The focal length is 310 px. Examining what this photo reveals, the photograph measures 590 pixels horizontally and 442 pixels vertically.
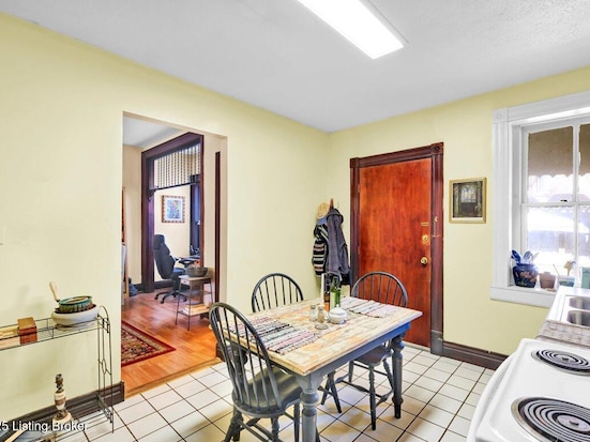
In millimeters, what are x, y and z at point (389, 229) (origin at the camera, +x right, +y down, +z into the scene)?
(1065, 95, 3464)

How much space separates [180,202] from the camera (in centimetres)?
645

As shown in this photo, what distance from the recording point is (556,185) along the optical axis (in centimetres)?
258

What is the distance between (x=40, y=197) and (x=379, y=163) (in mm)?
3008

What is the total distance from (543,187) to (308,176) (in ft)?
7.72

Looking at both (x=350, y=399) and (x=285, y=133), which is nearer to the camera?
(x=350, y=399)

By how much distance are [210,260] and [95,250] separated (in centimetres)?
189

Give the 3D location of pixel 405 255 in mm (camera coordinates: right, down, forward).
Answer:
(1197, 369, 3327)

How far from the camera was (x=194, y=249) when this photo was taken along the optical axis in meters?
6.03

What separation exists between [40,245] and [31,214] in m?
0.20

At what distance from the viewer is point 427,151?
313cm

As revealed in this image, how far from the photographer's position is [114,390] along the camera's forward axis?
7.52 feet

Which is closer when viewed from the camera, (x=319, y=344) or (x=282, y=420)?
(x=319, y=344)

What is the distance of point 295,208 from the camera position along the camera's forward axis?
3.67 metres

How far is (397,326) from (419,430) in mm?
664

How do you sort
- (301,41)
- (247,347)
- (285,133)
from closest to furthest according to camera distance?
(247,347) < (301,41) < (285,133)

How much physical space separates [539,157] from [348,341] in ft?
8.10

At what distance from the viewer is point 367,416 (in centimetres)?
209

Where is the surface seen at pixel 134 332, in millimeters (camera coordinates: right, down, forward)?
(-1827, 1274, 3706)

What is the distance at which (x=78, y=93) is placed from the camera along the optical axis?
7.06 feet

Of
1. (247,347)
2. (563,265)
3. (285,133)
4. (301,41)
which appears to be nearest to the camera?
(247,347)

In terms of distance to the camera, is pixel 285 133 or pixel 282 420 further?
pixel 285 133

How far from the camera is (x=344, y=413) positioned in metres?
2.13
